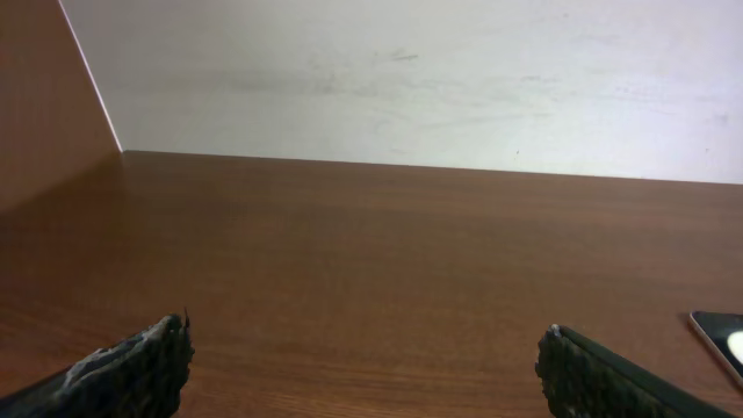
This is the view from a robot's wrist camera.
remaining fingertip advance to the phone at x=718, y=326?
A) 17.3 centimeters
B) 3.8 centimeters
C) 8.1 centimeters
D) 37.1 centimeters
A)
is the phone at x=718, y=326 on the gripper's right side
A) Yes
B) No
A)
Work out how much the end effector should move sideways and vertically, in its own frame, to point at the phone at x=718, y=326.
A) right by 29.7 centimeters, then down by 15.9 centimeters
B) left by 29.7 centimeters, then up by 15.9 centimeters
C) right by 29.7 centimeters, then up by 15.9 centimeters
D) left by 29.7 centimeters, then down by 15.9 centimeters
A)
